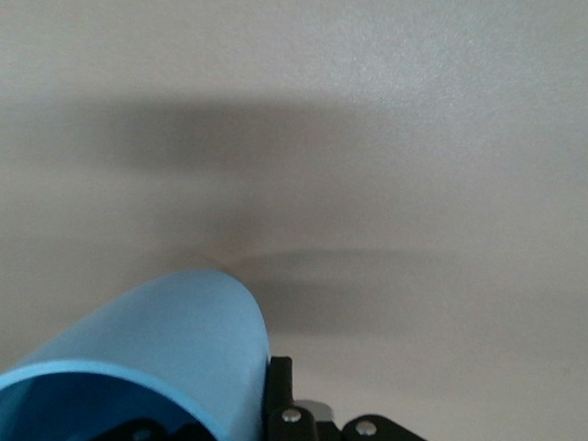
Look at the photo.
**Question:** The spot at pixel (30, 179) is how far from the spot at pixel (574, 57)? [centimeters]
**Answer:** approx. 25.5cm

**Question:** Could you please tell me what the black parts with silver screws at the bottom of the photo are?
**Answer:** They are parts of the gripper.

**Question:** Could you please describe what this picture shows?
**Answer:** A hollow light blue cup is held by a black gripper in front of a plain, pale surface with soft shadows on it.

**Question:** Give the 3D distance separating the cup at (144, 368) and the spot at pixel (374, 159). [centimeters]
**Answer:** approx. 13.9cm

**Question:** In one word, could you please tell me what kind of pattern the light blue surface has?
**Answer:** Plain

